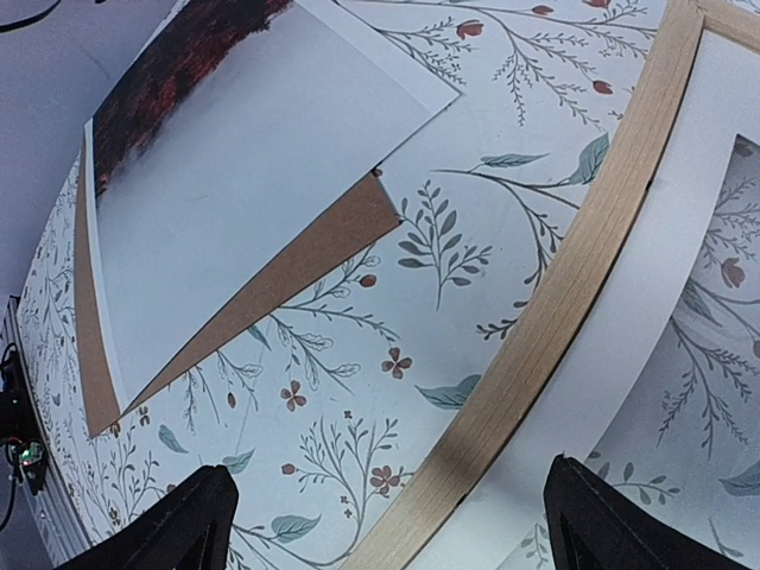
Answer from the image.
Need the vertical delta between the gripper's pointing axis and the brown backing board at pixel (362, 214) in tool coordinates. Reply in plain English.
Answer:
Jog 3.6 cm up.
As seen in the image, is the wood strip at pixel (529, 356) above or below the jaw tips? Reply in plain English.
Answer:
In the image, the wood strip at pixel (529, 356) is above the jaw tips.
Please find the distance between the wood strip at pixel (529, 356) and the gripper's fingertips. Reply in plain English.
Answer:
Approximately 5.9 cm.
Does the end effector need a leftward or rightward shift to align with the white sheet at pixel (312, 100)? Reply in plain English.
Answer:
It's left for the white sheet at pixel (312, 100).
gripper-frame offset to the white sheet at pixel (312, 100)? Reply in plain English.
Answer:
You'd move 4.1 cm left, 9.1 cm up and 18.2 cm forward.
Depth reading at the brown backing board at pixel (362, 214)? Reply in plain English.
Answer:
18.7 cm, roughly.
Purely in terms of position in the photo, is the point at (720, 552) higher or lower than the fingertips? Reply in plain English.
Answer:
The point at (720, 552) is lower in the photo.
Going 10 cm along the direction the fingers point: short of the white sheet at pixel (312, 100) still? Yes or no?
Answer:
yes
